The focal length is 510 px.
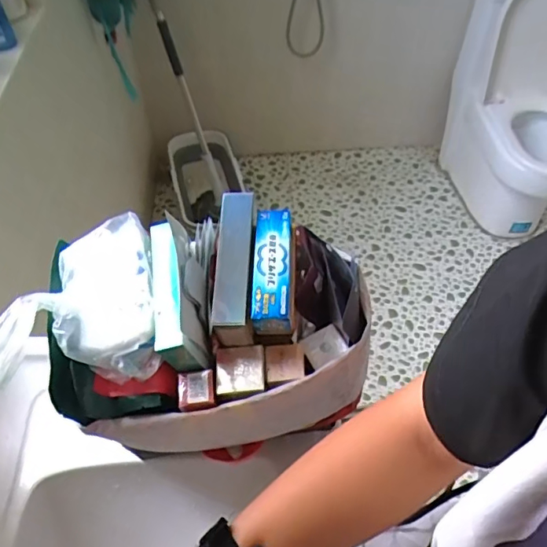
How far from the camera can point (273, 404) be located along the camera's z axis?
0.431m

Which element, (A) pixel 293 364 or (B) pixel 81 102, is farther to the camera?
(B) pixel 81 102

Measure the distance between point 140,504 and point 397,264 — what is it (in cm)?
139.9

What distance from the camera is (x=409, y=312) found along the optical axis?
1703 mm

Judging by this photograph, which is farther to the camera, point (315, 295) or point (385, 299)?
point (385, 299)

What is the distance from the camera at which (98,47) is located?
136.1 centimetres

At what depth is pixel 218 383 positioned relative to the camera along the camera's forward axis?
431 mm

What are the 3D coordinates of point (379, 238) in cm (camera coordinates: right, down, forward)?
(40.5, -13.3, 192.4)

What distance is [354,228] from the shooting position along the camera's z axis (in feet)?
6.393

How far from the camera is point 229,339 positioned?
1.444 feet

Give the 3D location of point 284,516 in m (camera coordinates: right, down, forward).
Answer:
(0.007, 0.155, 0.322)

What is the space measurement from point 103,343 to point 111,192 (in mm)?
1385

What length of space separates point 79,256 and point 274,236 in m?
0.170

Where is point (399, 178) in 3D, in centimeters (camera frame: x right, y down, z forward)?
(53.6, -40.3, 214.9)

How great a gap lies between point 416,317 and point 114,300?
1.407 m

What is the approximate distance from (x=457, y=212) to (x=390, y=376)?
845 mm

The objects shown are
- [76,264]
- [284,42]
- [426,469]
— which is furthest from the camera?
[284,42]

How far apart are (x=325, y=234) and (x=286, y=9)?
775 mm

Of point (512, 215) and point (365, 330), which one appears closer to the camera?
point (365, 330)

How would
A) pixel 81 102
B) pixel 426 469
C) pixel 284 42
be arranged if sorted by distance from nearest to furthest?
1. pixel 426 469
2. pixel 81 102
3. pixel 284 42

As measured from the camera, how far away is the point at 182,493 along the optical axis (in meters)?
0.625

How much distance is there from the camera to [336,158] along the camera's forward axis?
86.10 inches

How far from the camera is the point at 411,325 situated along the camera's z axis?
1662 mm
